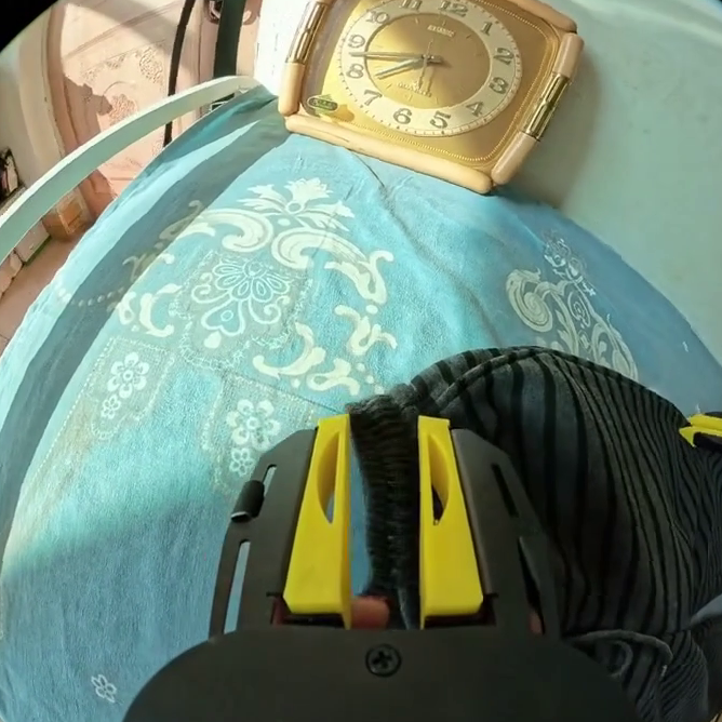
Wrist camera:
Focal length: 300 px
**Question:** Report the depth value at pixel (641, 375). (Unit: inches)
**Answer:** 14.3 inches

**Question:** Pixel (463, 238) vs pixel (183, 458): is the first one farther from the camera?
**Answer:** yes

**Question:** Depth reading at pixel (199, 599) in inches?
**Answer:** 5.8 inches

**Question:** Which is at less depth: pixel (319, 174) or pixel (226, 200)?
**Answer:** pixel (226, 200)

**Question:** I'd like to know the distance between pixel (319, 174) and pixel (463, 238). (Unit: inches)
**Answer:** 8.6 inches

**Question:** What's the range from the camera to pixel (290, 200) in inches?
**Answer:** 14.3 inches

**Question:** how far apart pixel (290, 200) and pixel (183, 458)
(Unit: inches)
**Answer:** 12.6 inches

